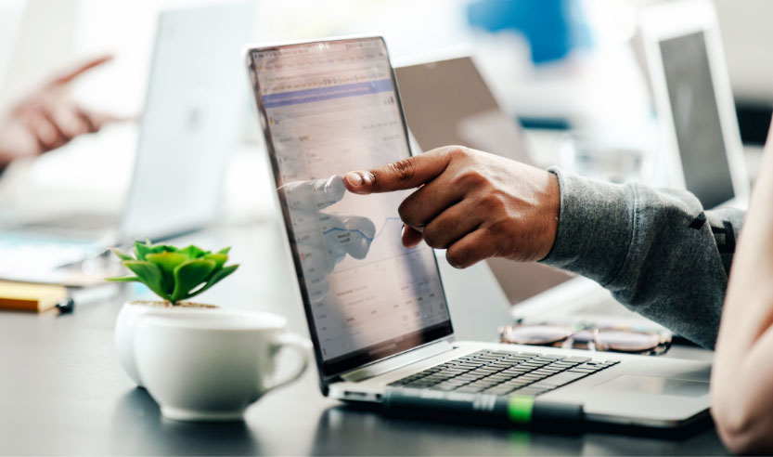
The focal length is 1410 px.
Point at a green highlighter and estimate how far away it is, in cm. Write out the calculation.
Pixel: (483, 408)
Endpoints: (385, 398), (582, 415)
Apparent size = √((582 - 385)² + (415 - 398)²) = 198 px
Actual size ≈ 11.3 cm
Distance from the camera = focal length × actual size / apparent size = 1410 × 11.3 / 198 = 80.5 cm
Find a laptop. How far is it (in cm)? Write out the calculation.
Pixel: (402, 282)
Endpoints: (246, 52), (662, 427)
Apparent size = √((662 - 246)² + (427 - 52)²) = 560 px
Actual size ≈ 35.3 cm
Distance from the camera = focal length × actual size / apparent size = 1410 × 35.3 / 560 = 88.9 cm
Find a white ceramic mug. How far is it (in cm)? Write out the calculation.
Pixel: (212, 361)
Endpoints: (137, 365), (306, 354)
Apparent size = √((306 - 137)² + (365 - 354)²) = 169 px
Actual size ≈ 9.8 cm
Distance from the camera = focal length × actual size / apparent size = 1410 × 9.8 / 169 = 81.8 cm
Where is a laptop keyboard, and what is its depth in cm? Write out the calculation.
Pixel: (504, 372)
Endpoints: (391, 384), (617, 361)
Apparent size = √((617 - 391)² + (384 - 361)²) = 227 px
Actual size ≈ 14.2 cm
Distance from the camera = focal length × actual size / apparent size = 1410 × 14.2 / 227 = 88.2 cm
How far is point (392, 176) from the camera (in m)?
0.855
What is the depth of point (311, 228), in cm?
87.0
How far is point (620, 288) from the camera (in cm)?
95.7
